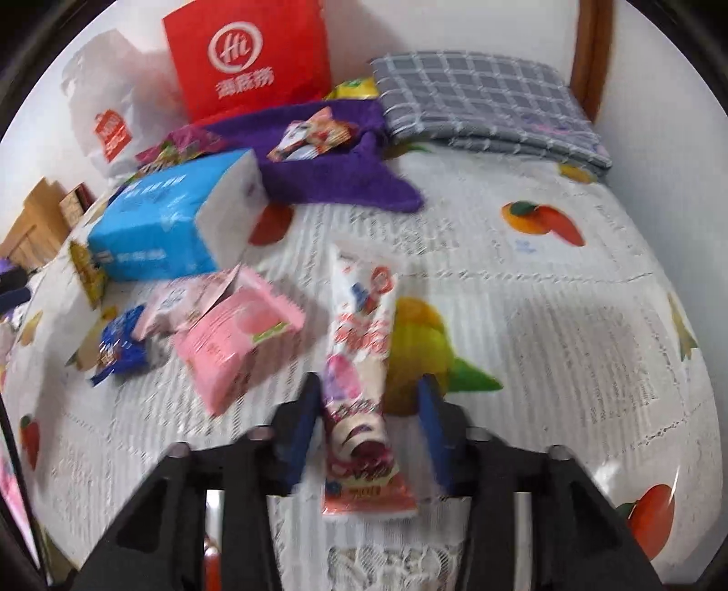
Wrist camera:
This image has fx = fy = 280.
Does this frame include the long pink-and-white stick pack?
Yes
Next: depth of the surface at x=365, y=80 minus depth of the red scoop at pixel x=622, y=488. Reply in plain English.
I can't tell, because I don't see any red scoop.
